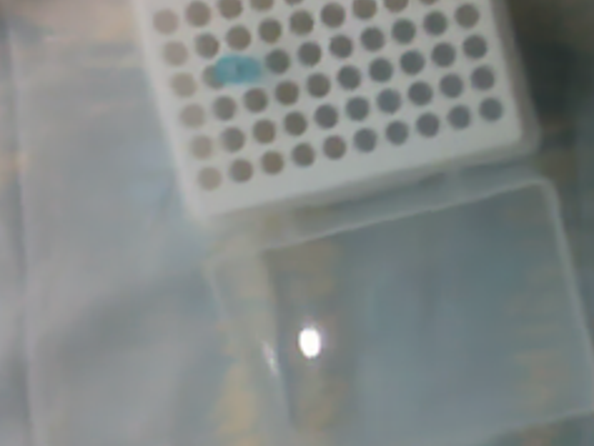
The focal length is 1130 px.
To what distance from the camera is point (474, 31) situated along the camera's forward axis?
35.9cm

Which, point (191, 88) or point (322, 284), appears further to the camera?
point (322, 284)

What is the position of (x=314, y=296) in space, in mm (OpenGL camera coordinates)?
(7, -28, -434)

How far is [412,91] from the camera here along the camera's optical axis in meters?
0.363

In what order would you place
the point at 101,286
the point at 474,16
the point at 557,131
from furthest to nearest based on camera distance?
the point at 101,286
the point at 557,131
the point at 474,16

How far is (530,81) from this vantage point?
0.408 meters

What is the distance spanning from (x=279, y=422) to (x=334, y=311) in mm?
48

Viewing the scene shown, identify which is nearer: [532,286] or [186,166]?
[186,166]

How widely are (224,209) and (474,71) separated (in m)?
0.093

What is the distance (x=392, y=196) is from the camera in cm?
42.0

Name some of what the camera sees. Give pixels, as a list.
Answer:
- clear lid (409,309)

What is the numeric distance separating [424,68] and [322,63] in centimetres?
3.3

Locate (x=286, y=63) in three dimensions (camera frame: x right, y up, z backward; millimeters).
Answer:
(-3, 51, -369)

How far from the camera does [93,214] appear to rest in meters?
0.445

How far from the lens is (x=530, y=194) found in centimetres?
41.4

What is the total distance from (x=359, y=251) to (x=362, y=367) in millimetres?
44

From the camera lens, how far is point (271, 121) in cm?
37.2

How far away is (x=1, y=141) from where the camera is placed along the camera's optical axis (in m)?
0.448
